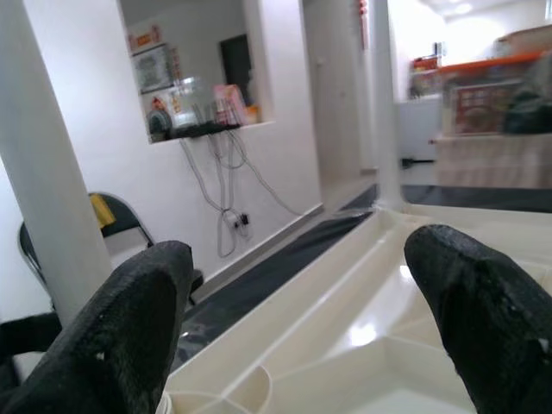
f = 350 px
lens-to-white plastic table leg at pixel x=47, y=185 distance (cm) = 19.3
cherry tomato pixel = not in view
